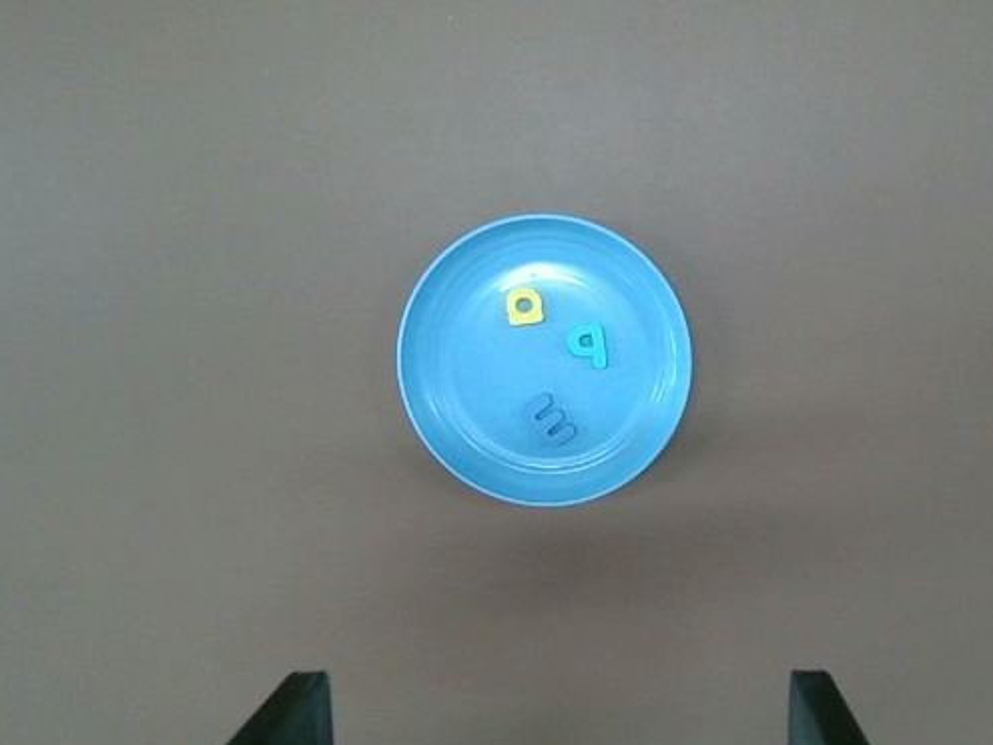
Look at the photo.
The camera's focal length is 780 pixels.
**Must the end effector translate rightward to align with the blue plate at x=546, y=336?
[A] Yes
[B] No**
B

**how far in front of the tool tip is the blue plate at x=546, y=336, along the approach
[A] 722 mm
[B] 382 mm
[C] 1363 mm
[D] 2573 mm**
B

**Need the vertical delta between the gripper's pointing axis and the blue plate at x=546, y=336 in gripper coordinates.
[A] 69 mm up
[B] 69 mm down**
A

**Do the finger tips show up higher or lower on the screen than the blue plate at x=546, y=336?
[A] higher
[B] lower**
B

